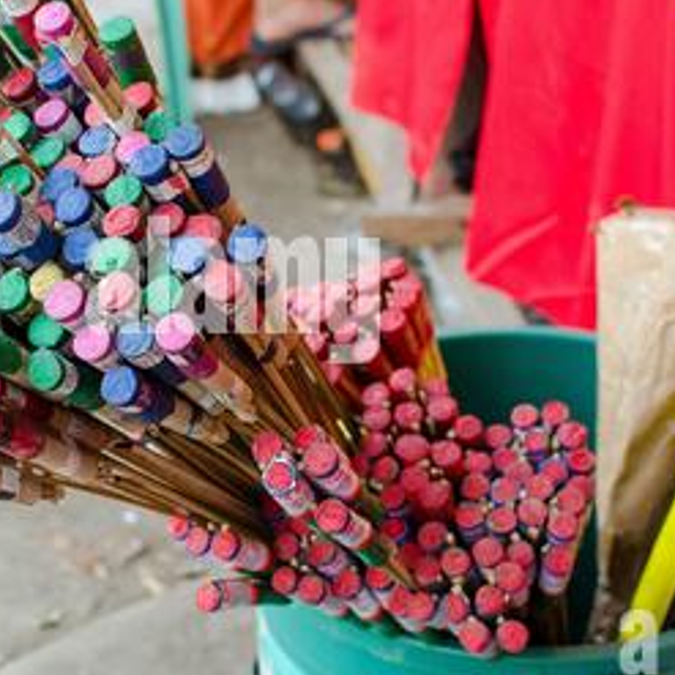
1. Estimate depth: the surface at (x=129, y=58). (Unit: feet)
roughly 6.5 ft
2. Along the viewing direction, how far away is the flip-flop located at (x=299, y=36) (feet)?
roughly 11.8 ft
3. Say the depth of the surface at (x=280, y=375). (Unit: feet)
roughly 6.5 ft
